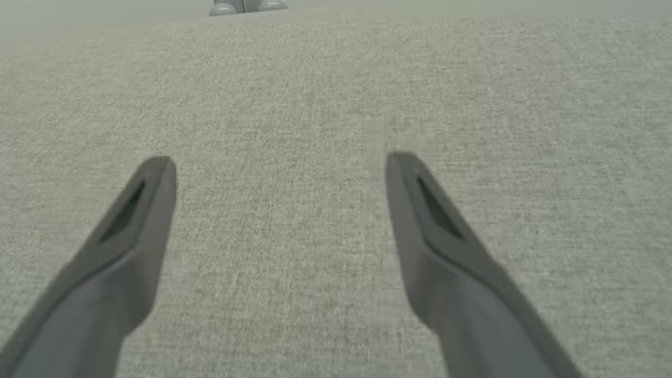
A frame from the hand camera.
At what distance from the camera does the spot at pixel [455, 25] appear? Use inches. 11.7 inches
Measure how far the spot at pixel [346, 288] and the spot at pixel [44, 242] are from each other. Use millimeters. 120 millimeters
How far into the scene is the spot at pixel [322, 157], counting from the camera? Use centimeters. 21.9 centimeters
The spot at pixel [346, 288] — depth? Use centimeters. 17.4 centimeters
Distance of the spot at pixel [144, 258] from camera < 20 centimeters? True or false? true
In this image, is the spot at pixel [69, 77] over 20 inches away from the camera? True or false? false
